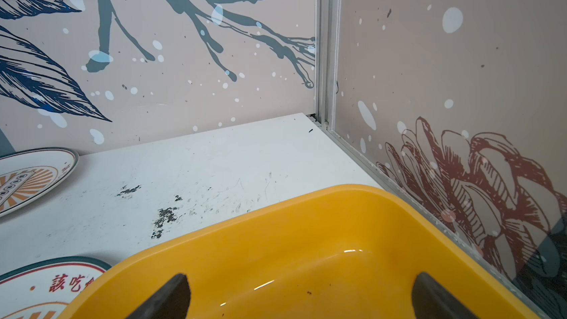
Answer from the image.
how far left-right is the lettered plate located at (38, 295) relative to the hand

left by 24.2 cm

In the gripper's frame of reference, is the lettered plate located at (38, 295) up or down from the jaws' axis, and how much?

down by 11.5 cm

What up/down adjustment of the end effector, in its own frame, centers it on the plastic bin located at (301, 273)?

down by 10.0 cm

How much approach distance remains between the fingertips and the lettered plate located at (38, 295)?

roughly 7.2 cm

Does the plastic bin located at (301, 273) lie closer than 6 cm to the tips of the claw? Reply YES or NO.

NO

